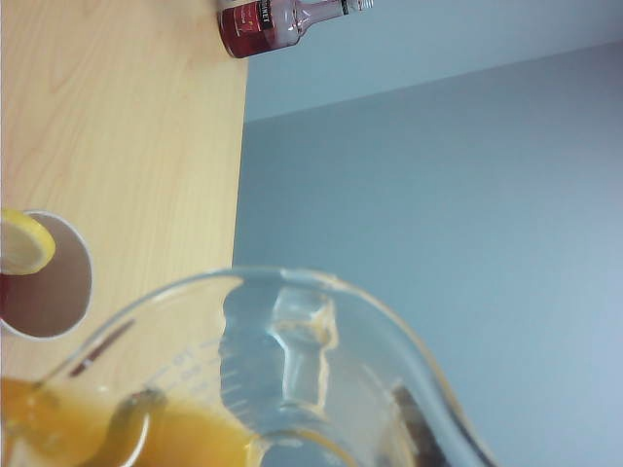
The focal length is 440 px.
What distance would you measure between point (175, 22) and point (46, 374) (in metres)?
0.521

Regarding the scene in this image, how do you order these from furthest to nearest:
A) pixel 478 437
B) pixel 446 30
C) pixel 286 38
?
pixel 446 30 > pixel 478 437 > pixel 286 38

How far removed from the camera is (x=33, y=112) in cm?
37.6

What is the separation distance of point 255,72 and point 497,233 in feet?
4.243

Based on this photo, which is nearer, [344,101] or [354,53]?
[354,53]

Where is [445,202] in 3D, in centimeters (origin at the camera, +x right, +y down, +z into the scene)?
(50.8, -11.6, 175.5)

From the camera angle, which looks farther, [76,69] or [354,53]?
[354,53]

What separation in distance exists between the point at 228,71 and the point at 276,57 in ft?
4.183

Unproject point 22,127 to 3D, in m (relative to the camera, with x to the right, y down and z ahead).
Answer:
(-0.240, -0.085, 0.362)

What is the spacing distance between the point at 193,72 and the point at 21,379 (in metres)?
0.503

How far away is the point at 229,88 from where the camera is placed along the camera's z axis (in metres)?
0.820

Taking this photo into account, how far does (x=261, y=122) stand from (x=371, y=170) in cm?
73.4

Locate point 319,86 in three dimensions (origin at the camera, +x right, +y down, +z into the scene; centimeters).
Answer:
(1.3, -70.6, 214.3)

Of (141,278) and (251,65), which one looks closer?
(141,278)

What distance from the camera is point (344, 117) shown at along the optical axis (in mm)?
2175

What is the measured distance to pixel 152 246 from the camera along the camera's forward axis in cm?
51.0

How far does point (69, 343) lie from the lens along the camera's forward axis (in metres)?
0.374

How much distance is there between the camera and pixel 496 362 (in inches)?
55.71

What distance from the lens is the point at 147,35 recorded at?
57.4 cm

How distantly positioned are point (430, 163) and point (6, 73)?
1.696 metres

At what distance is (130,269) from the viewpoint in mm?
467

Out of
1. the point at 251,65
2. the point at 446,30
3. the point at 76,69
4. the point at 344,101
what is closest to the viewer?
the point at 76,69

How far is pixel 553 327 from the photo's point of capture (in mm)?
1413
